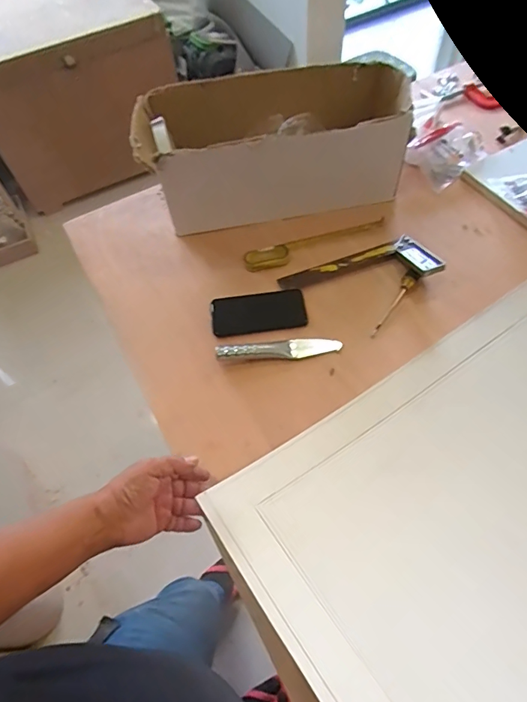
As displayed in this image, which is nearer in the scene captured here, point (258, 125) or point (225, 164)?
point (225, 164)

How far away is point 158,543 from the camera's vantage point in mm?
1313

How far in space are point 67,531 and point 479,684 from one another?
45.8cm

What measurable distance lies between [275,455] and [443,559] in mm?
245

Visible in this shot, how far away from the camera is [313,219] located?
0.843 m

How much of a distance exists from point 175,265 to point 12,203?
1.571 metres

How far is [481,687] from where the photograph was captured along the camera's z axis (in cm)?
46.3

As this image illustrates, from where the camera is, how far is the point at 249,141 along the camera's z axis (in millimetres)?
732

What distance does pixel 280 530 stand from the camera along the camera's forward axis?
1.881ft

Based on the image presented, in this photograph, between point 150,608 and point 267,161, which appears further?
point 267,161

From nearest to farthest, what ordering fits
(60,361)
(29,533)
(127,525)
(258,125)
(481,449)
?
(29,533), (127,525), (481,449), (258,125), (60,361)

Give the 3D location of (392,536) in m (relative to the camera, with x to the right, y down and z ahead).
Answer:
(0.166, 0.239, 0.572)

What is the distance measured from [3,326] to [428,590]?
1773 millimetres

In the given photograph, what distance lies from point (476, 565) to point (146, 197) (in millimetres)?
872

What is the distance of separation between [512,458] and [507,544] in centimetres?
11.4

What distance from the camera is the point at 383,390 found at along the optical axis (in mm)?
676

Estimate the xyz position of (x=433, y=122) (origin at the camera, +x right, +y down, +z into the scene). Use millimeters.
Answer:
(353, -475, 920)

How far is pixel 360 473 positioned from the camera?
607mm

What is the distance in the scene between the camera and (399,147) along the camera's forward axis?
2.584ft

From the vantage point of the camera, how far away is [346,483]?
23.68 inches

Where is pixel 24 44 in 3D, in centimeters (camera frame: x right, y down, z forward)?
(-90.2, -116.0, 167.6)

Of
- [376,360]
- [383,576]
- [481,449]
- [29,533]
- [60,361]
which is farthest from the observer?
[60,361]

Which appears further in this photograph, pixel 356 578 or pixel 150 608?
pixel 150 608
